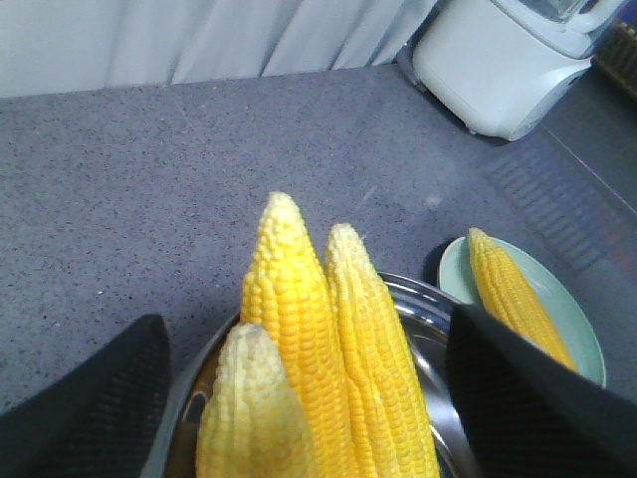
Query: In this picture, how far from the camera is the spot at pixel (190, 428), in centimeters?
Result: 19.7
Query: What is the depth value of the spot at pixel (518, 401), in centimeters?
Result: 8.6
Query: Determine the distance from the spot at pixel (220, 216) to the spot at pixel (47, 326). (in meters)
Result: 0.171
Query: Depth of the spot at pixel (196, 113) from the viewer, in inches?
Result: 20.9
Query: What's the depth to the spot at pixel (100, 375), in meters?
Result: 0.086
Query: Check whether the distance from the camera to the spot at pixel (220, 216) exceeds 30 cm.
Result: Yes
